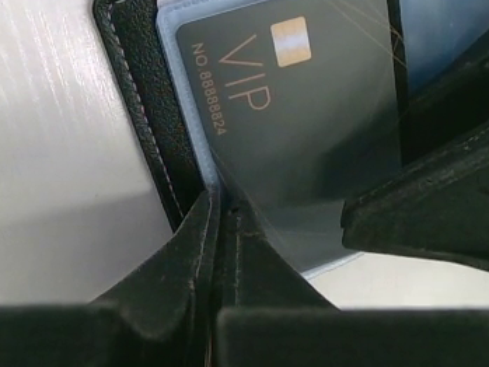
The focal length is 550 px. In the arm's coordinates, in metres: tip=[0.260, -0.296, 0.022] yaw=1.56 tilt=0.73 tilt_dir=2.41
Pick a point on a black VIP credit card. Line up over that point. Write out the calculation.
Black VIP credit card: at (297, 76)
Spot straight below the gripper: (219, 201)
Gap right in the picture ~ 0.018 m
Gap up in the picture ~ 0.036 m
Picture right, in the arm's axes = (cos(yaw), sin(yaw)) = (cos(1.56), sin(1.56)) = (0.011, 1.000)
Picture up, in the arm's axes = (-sin(yaw), cos(yaw)) = (-1.000, 0.011)
Move = gap right * picture right + gap up * picture up = 0.018 * (0.011, 1.000) + 0.036 * (-1.000, 0.011) = (-0.036, 0.018) m
Target = tip + move = (0.260, -0.296) + (-0.036, 0.018) = (0.224, -0.278) m
Length of the move = sqrt((-0.036)**2 + 0.018**2) = 0.040 m
Lined up before moving (within 0.02 m)? 0.040 >= 0.02, so no
